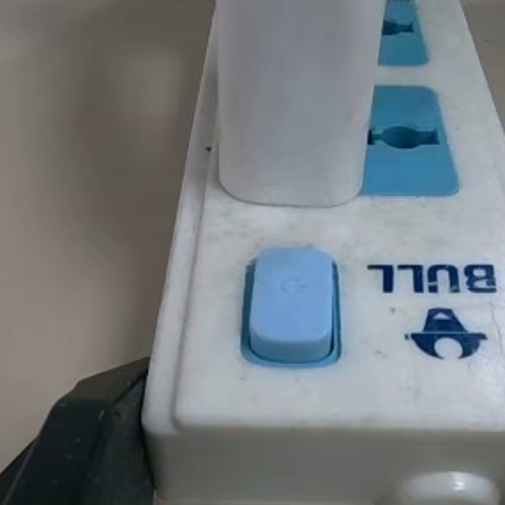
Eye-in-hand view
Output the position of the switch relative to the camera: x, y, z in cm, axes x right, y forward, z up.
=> [0.0, 9.0, 0.2]
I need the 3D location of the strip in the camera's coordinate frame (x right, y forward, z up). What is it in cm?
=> [0.9, 9.2, -0.2]
